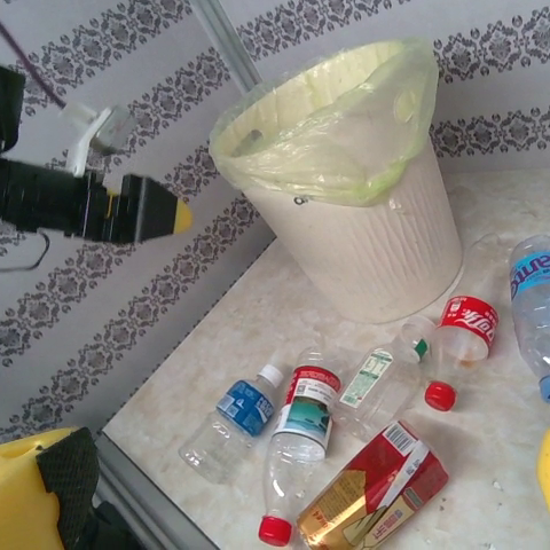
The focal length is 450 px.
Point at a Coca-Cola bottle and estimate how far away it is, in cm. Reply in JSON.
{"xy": [465, 332], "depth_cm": 48.9}
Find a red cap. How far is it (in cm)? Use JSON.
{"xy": [440, 395], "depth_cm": 46.0}
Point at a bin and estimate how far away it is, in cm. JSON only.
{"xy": [325, 146], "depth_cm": 44.3}
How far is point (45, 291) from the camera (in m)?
0.744
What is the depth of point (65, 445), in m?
0.084
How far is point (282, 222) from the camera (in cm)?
54.8
